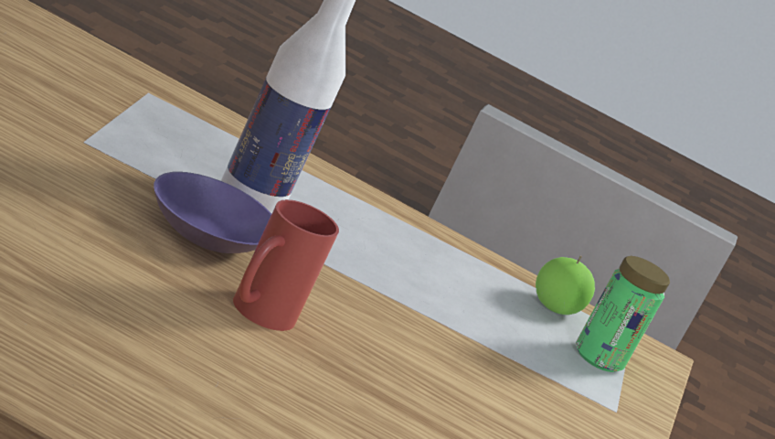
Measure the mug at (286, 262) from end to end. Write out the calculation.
Real size ≈ 12.8 cm
Endpoints: (257, 324), (312, 207)
Apparent size = √((312 − 257)² + (324 − 207)²) = 129 px
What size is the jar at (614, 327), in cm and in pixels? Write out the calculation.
Real size ≈ 13.1 cm
Endpoints: (594, 366), (651, 262)
Apparent size = √((651 − 594)² + (366 − 262)²) = 119 px
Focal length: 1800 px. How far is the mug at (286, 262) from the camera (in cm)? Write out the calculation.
Distance from the camera = focal length × real size ÷ apparent size = 1800 × 12.8 ÷ 129 = 178.6 cm
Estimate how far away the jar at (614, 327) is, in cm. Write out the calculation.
Distance from the camera = focal length × real size ÷ apparent size = 1800 × 13.1 ÷ 119 = 198.2 cm
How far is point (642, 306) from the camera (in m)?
1.969
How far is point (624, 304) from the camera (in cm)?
197.0
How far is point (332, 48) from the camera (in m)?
1.880
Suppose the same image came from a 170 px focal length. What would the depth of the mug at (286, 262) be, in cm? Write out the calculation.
Distance from the camera = focal length × real size ÷ apparent size = 170 × 12.8 ÷ 129 = 16.9 cm
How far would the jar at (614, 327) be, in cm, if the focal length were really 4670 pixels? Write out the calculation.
Distance from the camera = focal length × real size ÷ apparent size = 4670 × 13.1 ÷ 119 = 514.1 cm
